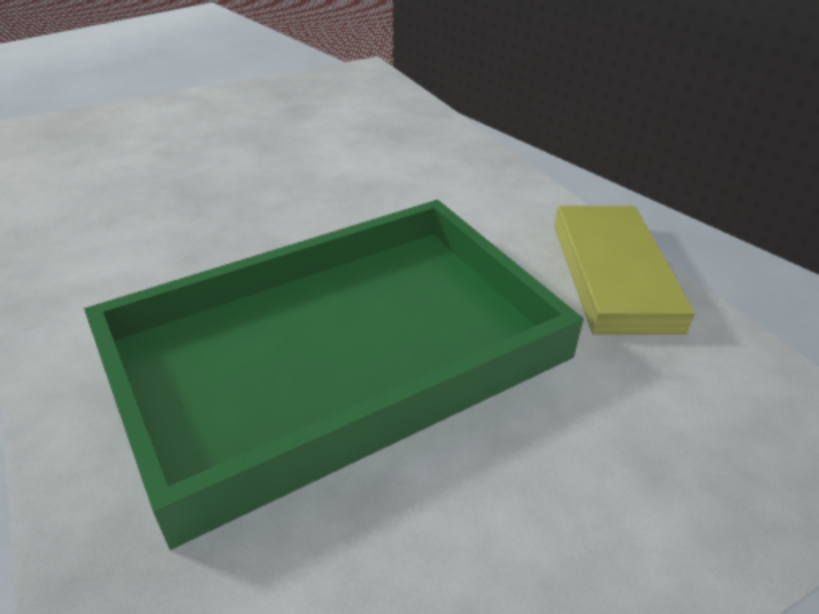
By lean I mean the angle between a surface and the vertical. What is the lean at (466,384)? 0 deg
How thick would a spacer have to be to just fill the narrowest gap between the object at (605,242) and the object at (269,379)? 0.7 inches
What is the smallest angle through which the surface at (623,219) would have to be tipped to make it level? 0 deg
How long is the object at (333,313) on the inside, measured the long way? 6.7 inches
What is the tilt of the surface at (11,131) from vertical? 90 deg
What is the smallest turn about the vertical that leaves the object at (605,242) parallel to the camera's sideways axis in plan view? 89 deg
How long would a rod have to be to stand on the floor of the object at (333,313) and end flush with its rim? 0.7 inches
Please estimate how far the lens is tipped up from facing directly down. 50 deg
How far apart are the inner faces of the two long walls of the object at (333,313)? 4.0 inches
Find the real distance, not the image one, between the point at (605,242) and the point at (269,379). 7.4 inches
